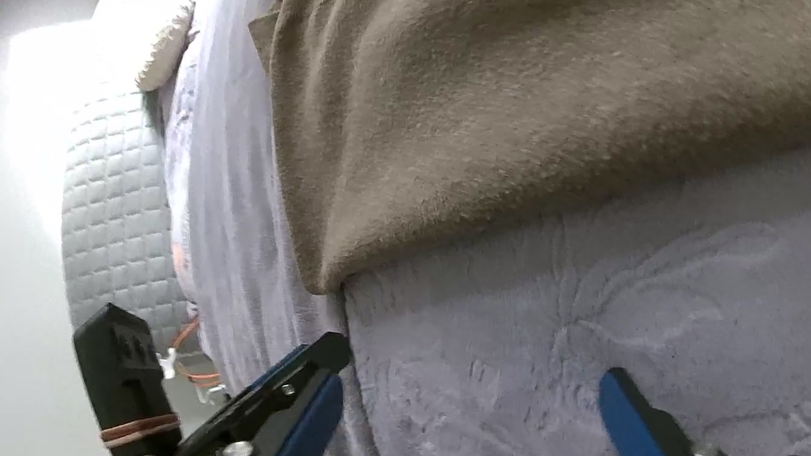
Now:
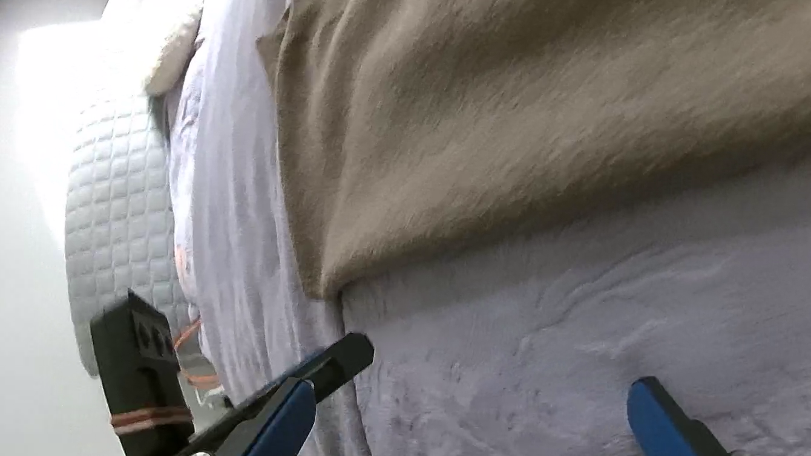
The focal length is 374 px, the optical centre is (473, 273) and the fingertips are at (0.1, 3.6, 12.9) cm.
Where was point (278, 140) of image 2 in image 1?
[273, 126]
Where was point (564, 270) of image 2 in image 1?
[600, 255]
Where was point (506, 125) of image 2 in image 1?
[531, 94]
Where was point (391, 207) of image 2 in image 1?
[399, 190]
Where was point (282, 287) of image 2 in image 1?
[280, 281]
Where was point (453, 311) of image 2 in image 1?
[471, 303]
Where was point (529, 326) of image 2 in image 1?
[564, 318]
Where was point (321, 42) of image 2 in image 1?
[317, 22]
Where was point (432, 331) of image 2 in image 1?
[447, 325]
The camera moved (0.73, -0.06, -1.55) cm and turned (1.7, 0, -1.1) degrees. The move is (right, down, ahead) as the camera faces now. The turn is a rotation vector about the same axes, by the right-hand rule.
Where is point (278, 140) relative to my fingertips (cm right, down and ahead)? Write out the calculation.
Same point in image 1: (273, 126)
Lens distortion: too large to triangulate
Depth ≈ 23.4 cm
Right of the camera ≈ -14.2 cm
Down from the camera ≈ -9.7 cm
Offset = (right, down, depth) - fingertips = (-14.2, -9.7, 23.4) - (0.1, 3.6, 12.9) = (-14.3, -13.3, 10.5) cm
Is that point where the fingertips would close? no
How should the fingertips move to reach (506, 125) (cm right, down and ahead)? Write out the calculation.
Same point in image 1: (531, 94)
Lens distortion: too large to triangulate
Depth ≈ 12.0 cm
Right of the camera ≈ 1.1 cm
Down from the camera ≈ -5.0 cm
Offset = (right, down, depth) - fingertips = (1.1, -5.0, 12.0) - (0.1, 3.6, 12.9) = (1.0, -8.6, -0.9) cm
Is that point where the fingertips would close? no
